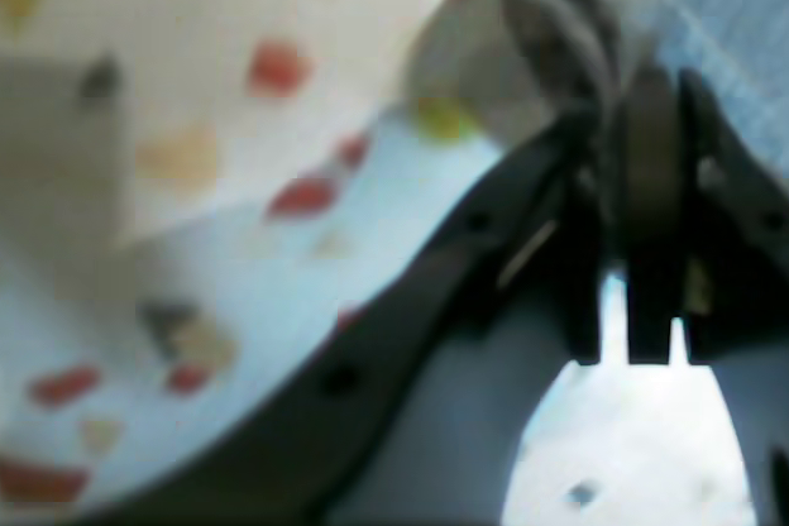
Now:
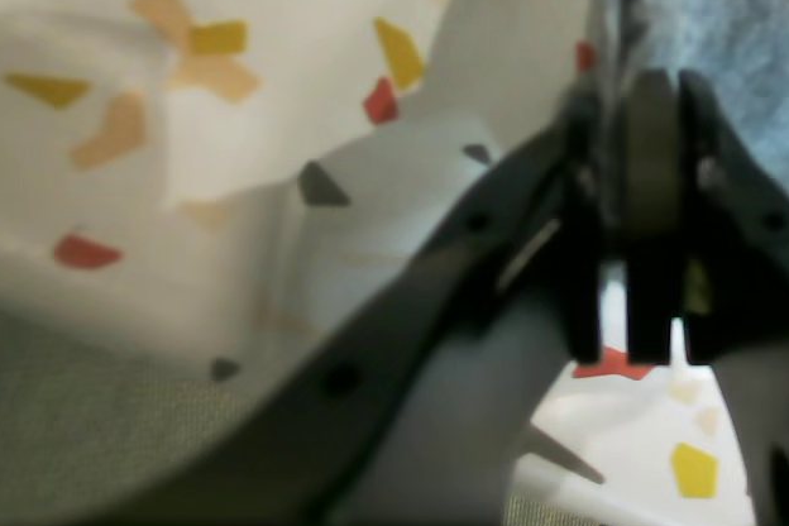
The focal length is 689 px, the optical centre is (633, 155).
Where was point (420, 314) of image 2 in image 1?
on the gripper
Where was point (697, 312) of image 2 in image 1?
on the gripper
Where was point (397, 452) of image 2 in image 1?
on the gripper
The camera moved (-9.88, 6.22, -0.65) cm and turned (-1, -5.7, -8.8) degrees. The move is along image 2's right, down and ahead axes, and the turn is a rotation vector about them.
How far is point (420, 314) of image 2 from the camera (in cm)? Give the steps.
Same point in image 1: it moves with the camera, so can't triangulate
Depth by eye ≈ 7.3 cm
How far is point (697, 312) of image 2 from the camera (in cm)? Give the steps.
Same point in image 1: it moves with the camera, so can't triangulate
Depth by eye ≈ 10.4 cm
